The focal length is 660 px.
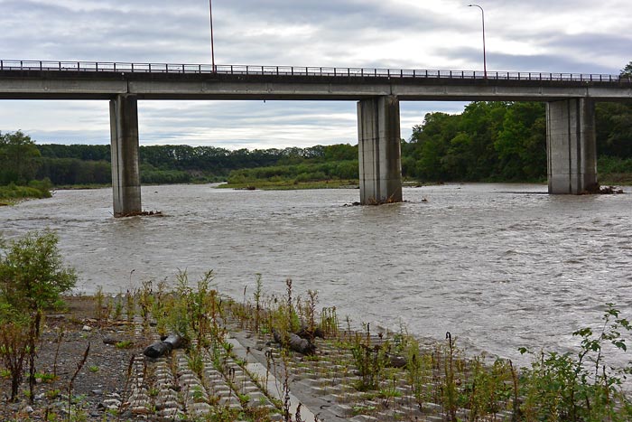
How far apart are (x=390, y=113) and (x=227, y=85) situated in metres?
16.1

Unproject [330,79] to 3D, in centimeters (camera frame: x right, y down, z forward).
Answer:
(140, -1226, 6206)

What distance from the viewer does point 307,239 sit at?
1411 inches

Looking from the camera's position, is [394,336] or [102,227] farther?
[102,227]

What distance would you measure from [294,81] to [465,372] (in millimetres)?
53338

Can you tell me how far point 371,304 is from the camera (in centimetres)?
1705

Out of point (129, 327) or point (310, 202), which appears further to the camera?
point (310, 202)

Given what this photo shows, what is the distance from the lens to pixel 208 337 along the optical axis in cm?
1171

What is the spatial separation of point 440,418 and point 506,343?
15.8ft

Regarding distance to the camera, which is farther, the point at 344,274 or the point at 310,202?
the point at 310,202

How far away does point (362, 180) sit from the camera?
219 feet

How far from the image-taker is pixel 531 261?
24.2 m

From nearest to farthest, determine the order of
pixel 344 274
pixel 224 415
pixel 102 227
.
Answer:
pixel 224 415 < pixel 344 274 < pixel 102 227

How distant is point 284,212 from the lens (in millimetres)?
60312

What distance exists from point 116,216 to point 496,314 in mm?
45647

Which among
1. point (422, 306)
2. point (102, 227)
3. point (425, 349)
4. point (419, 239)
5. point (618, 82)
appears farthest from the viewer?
point (618, 82)

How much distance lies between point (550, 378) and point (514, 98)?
6831cm

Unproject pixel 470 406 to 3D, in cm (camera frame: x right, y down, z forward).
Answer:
(182, 229, 777)

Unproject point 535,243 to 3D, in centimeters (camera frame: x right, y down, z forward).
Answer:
(991, 147, 2986)

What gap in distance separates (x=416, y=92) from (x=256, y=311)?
54.7 metres

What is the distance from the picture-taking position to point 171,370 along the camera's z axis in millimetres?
9531

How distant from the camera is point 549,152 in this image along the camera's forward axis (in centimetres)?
7731

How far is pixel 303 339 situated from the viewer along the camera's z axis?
1157 centimetres
